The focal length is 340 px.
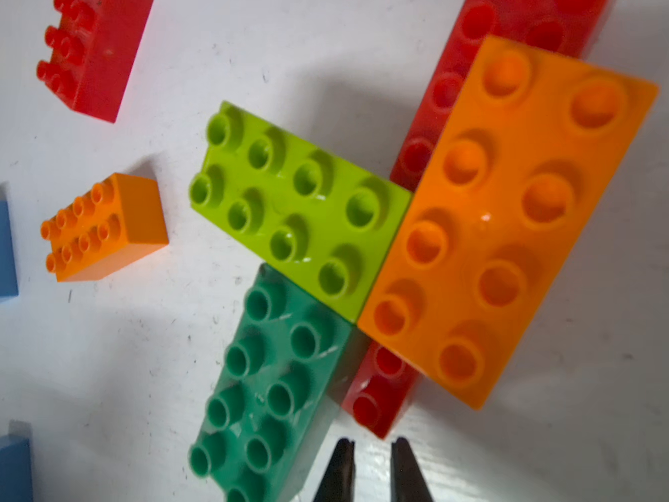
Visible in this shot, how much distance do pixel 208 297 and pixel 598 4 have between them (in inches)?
6.41

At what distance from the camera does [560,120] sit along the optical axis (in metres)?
0.06

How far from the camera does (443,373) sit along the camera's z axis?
0.215 feet

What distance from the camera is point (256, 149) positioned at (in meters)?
0.09

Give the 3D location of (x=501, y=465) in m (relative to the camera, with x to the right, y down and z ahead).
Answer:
(0.051, 0.061, 0.096)

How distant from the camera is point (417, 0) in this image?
11.1 centimetres

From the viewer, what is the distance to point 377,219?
7.3 cm

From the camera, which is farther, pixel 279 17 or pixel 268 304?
pixel 279 17

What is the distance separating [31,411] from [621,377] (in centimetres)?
33.3

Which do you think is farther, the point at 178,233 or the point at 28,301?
the point at 28,301

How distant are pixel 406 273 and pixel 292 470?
0.201 ft

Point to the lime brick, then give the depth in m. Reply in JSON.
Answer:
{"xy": [304, 211], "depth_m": 0.087}

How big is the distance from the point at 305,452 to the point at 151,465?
0.13 m

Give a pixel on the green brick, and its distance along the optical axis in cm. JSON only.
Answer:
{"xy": [268, 398], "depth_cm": 8.7}

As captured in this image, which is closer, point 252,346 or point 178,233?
point 252,346

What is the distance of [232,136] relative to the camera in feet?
0.31

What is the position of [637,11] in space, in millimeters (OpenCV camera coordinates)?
(79, -58, 81)

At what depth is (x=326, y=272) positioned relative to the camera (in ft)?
0.27

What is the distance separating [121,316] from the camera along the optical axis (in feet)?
0.64
